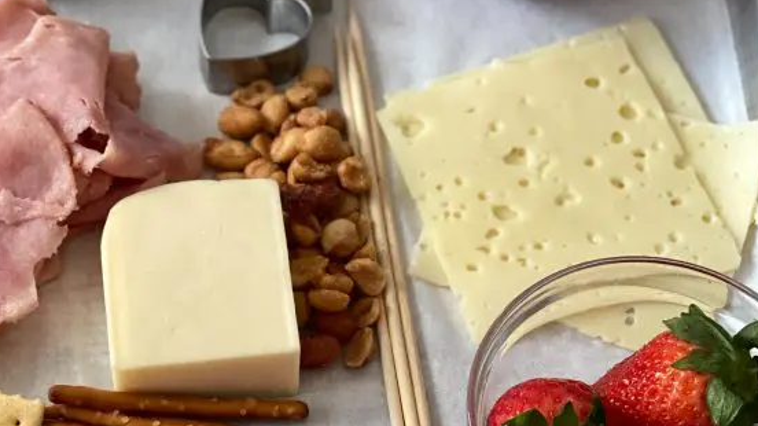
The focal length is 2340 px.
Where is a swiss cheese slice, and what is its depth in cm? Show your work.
Location: (548, 172)
Edges: (398, 161), (701, 183)
Span in pixels = √((701 − 398)² + (183 − 161)²) = 304 px
Actual span ≈ 7.9 cm
Distance = focal length × actual span ÷ span in pixels = 2340 × 7.9 ÷ 304 = 60.8 cm
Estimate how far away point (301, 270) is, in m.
0.587
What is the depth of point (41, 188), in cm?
59.2
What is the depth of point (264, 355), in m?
0.568
